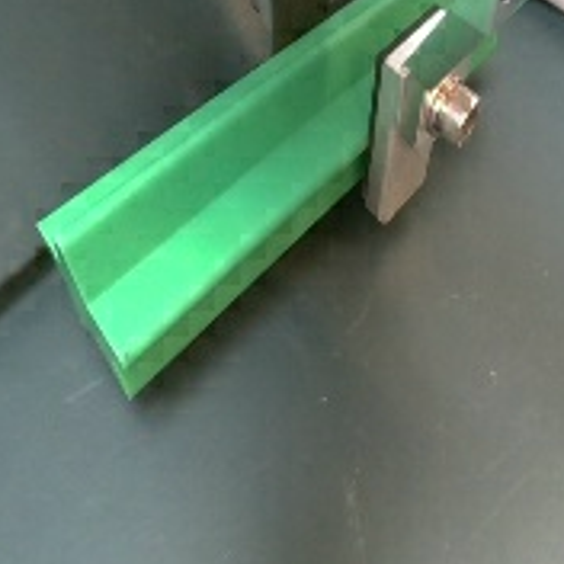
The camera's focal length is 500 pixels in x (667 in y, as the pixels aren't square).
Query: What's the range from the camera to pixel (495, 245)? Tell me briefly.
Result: Pixel (495, 245) is at a depth of 14.4 cm.
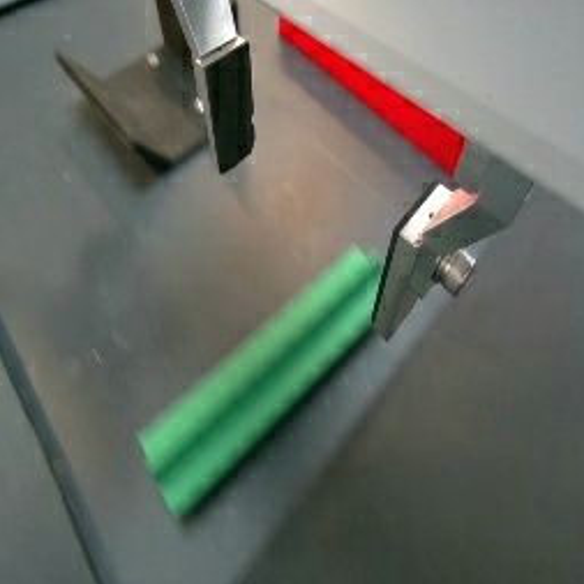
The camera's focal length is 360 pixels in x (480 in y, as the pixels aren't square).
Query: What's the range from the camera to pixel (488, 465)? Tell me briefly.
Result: Pixel (488, 465) is at a depth of 19.4 cm.
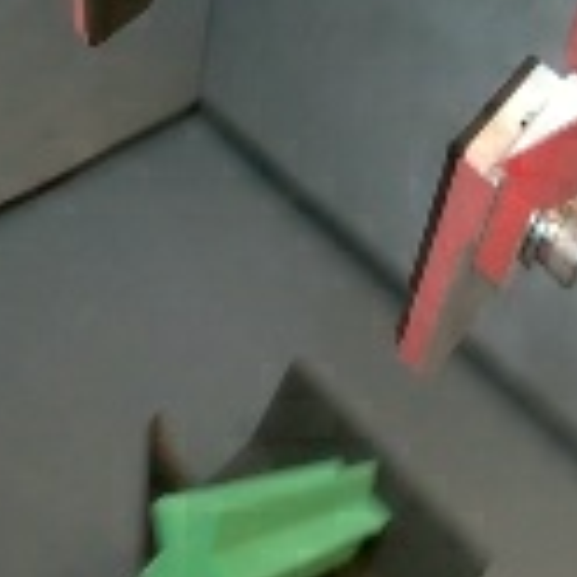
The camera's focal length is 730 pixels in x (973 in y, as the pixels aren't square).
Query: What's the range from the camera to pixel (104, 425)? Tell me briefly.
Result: Pixel (104, 425) is at a depth of 38.3 cm.
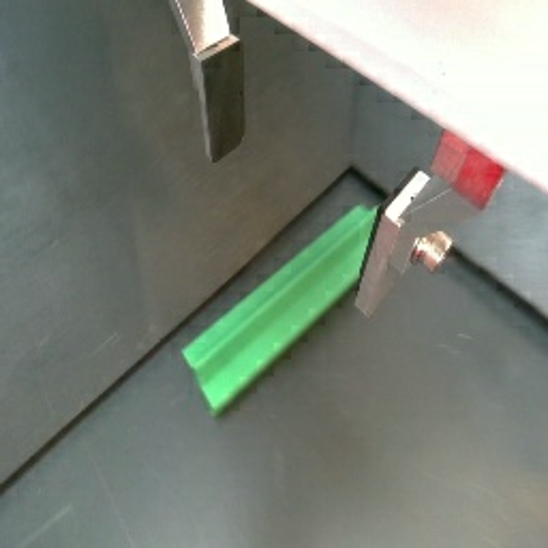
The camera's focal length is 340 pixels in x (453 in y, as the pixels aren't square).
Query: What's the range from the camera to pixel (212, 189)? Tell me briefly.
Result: Pixel (212, 189) is at a depth of 22.6 cm.
